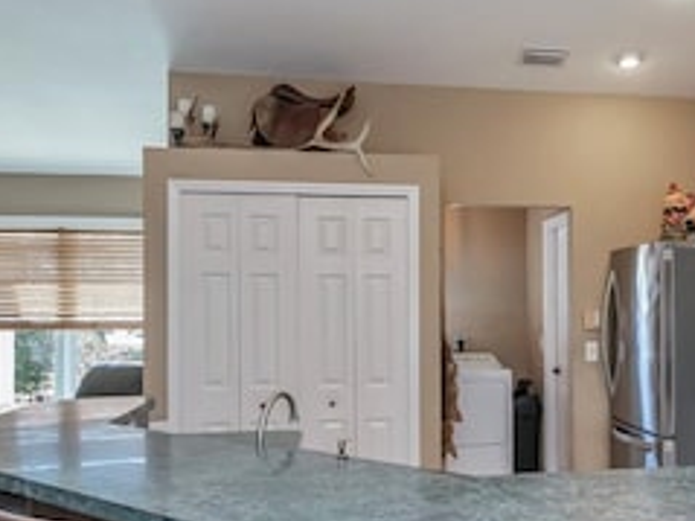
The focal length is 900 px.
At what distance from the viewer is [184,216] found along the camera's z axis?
15.4 ft

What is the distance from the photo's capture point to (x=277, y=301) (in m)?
4.72

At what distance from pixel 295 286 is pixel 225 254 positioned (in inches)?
14.8

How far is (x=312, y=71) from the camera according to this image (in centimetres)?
502

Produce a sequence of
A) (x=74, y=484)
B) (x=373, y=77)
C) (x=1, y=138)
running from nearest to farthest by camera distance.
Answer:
(x=74, y=484) < (x=373, y=77) < (x=1, y=138)

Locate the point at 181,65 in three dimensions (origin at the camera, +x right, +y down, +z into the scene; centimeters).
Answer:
(-83, -101, 505)

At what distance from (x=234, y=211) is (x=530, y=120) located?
1.76 metres

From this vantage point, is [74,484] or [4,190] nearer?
[74,484]

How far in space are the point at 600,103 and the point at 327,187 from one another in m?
1.71

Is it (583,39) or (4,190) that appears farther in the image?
(4,190)

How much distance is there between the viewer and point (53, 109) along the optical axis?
5.87 metres

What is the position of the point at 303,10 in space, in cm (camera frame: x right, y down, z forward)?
(-17, -116, 442)

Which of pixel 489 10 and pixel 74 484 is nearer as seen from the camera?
pixel 74 484

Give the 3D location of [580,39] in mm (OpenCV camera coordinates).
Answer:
(1211, -1133, 4574)

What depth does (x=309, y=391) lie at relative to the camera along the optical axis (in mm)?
4654

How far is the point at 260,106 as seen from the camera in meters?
4.89

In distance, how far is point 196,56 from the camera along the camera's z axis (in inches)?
194

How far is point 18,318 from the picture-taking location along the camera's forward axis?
24.0ft

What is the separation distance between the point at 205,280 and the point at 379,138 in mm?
1267

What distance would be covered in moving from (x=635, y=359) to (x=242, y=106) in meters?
2.50

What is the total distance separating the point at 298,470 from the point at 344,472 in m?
0.11

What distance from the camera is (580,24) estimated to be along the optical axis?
4.44 meters

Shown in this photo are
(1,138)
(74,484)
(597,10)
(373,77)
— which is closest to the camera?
(74,484)
